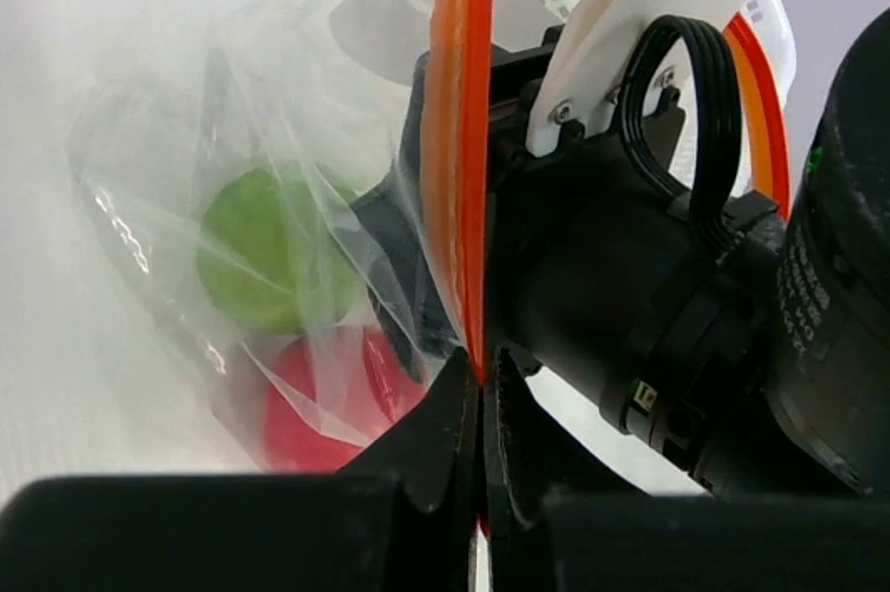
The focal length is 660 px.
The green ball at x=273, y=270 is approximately 2.4 inches in width.
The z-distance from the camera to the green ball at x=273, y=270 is 11.9 inches.
